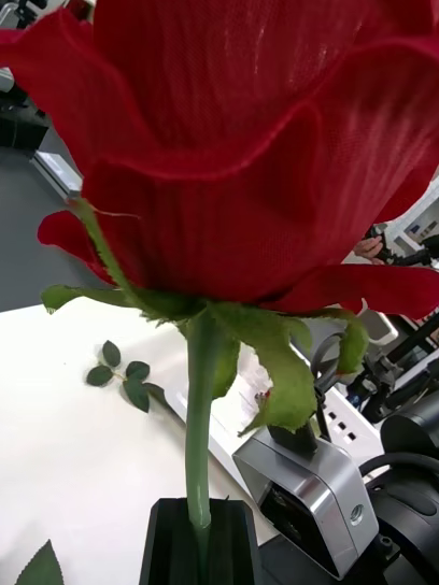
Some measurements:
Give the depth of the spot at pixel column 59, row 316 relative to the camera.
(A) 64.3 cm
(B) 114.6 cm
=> (A)
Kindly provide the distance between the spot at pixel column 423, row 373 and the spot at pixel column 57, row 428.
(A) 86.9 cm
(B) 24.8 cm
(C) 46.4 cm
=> (A)
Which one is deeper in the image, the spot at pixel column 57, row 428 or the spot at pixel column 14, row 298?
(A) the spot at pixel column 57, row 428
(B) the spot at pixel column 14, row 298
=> (B)
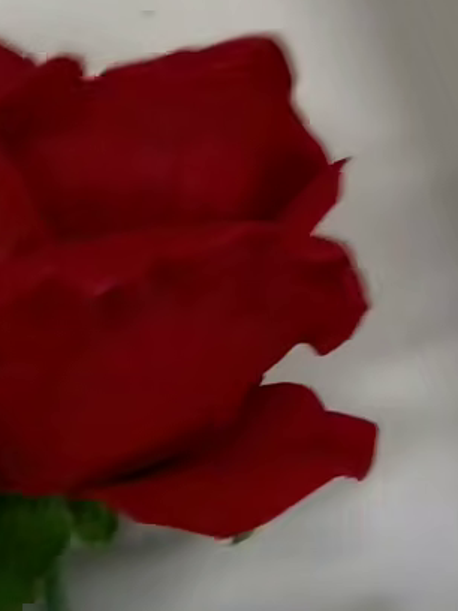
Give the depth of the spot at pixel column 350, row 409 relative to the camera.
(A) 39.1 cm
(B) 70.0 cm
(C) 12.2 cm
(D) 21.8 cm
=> (C)
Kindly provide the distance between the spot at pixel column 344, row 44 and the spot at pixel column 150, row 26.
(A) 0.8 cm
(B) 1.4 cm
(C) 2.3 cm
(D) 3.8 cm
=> (D)
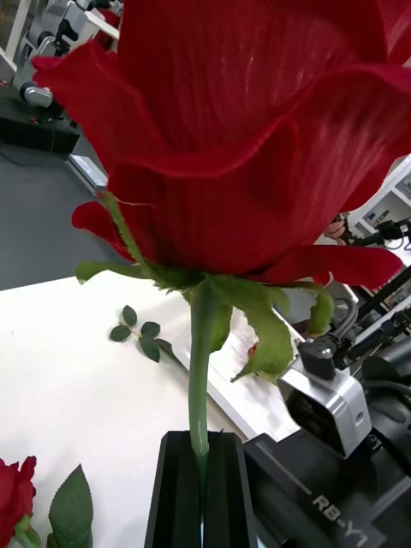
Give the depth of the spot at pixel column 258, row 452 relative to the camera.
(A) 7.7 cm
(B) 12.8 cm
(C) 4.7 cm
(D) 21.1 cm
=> (D)
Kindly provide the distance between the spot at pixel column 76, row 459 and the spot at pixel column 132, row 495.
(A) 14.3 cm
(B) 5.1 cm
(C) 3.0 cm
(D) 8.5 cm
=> (D)
